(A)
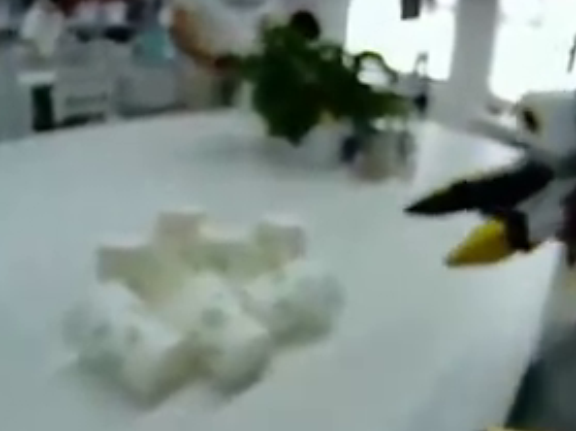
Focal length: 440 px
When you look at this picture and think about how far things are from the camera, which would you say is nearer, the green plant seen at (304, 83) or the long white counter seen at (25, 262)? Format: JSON {"result": "long white counter"}
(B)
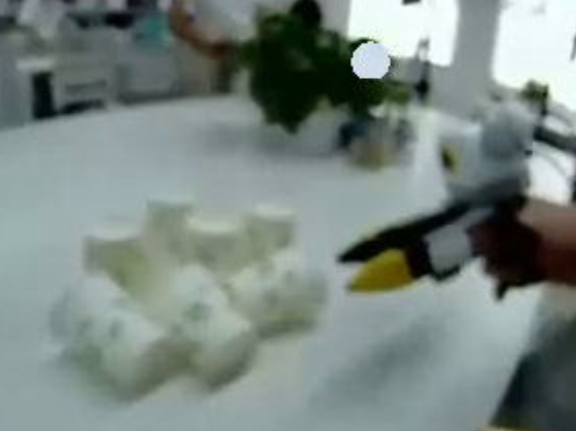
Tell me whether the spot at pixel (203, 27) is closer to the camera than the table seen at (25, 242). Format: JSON {"result": false}
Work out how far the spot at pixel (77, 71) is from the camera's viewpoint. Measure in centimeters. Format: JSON {"result_cm": 257.8}
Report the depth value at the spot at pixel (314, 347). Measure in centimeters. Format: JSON {"result_cm": 39.2}
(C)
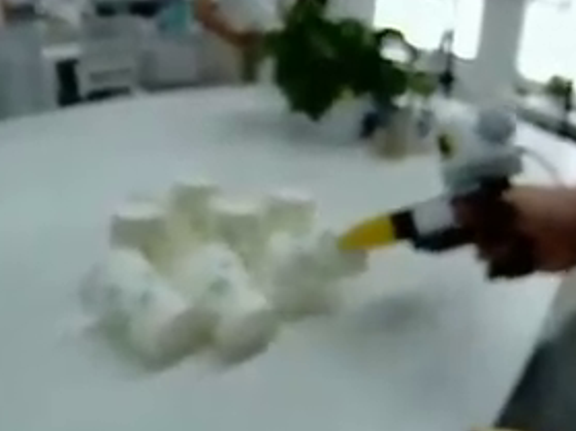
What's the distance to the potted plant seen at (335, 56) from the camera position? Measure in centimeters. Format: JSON {"result_cm": 82.3}
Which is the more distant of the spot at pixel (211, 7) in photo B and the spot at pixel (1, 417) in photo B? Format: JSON {"result": "spot at pixel (211, 7) in photo B"}
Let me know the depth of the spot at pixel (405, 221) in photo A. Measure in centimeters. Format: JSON {"result_cm": 74.2}
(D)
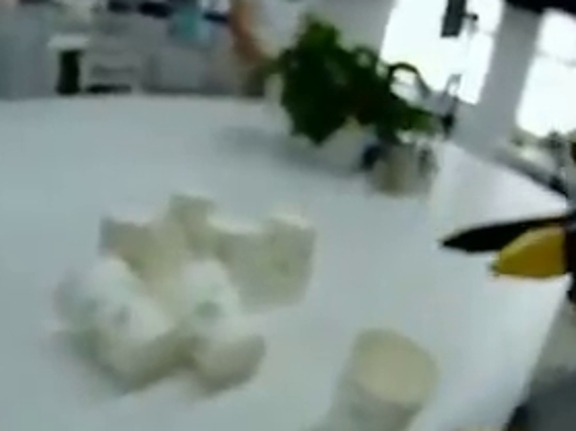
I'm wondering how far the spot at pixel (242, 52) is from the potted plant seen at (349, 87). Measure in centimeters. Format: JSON {"result_cm": 93.5}
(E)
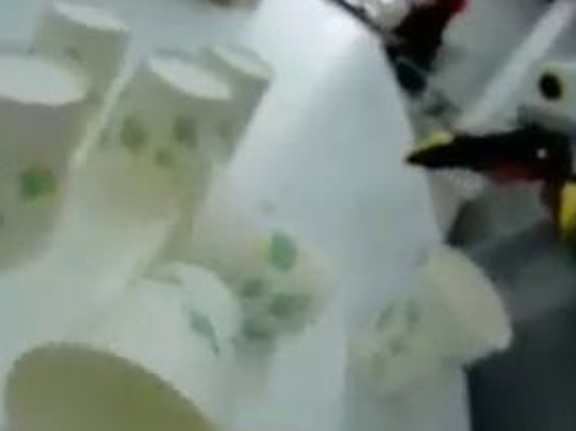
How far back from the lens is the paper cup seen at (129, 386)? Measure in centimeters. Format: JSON {"result_cm": 9.7}
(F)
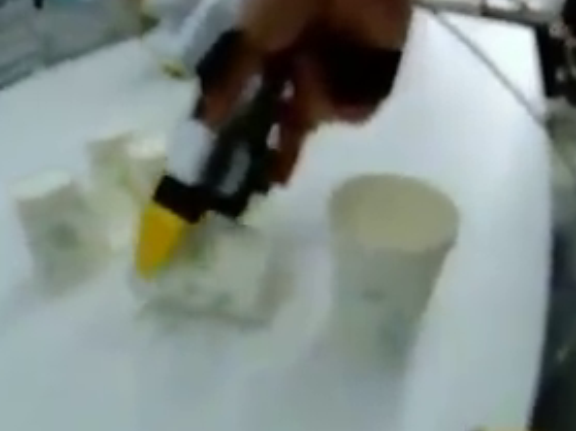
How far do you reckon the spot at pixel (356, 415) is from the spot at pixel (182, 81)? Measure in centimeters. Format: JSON {"result_cm": 70.7}
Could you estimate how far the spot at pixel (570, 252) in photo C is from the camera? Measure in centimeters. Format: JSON {"result_cm": 33.5}
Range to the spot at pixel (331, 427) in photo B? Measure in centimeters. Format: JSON {"result_cm": 30.5}
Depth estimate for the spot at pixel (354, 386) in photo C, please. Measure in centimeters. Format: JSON {"result_cm": 33.7}
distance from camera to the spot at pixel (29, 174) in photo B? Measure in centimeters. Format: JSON {"result_cm": 69.5}
